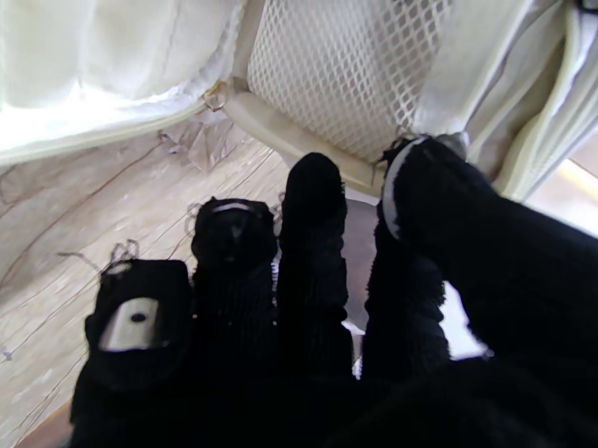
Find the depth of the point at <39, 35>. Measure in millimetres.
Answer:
Approximately 90 mm
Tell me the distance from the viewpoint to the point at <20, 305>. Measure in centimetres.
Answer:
Approximately 17.2 cm
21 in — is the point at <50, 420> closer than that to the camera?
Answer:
Yes
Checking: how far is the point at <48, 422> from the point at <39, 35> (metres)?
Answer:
Approximately 0.397 m
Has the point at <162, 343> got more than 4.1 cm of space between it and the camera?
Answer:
Yes
